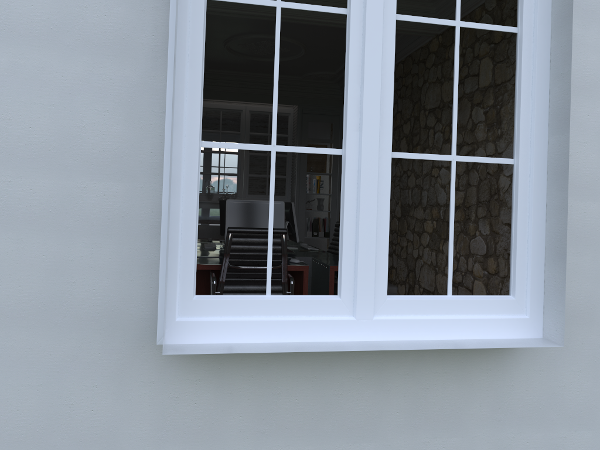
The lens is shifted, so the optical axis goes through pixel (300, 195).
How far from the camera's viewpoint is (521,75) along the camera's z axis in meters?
2.13

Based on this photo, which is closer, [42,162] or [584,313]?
[42,162]

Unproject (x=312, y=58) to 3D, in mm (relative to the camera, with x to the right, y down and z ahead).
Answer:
(156, -1693, 6407)

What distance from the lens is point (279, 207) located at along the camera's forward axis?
4.32 meters

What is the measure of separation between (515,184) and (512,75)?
1.73 m

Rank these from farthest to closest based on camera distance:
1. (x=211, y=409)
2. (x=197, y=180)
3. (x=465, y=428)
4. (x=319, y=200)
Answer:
(x=319, y=200) → (x=465, y=428) → (x=211, y=409) → (x=197, y=180)

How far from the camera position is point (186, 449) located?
77.8 inches

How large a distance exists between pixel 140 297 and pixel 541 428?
1798 millimetres

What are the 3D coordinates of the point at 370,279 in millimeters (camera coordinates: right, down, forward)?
(267, 320, 1982)

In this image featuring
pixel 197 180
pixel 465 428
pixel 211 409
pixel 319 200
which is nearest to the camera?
pixel 197 180

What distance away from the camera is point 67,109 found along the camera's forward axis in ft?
6.26

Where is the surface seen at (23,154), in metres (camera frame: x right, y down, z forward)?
(-1.00, -0.15, 1.88)

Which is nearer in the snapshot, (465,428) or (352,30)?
(352,30)

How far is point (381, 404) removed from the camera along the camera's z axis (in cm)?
213

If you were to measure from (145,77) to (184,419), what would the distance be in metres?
1.31

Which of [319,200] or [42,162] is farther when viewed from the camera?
[319,200]

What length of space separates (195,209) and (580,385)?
186cm

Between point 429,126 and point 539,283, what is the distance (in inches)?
114

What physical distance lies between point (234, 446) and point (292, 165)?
20.1ft

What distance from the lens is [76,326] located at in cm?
191

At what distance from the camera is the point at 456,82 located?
6.89ft

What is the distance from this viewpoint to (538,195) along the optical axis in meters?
2.12

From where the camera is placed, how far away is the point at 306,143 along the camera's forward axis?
25.2 feet
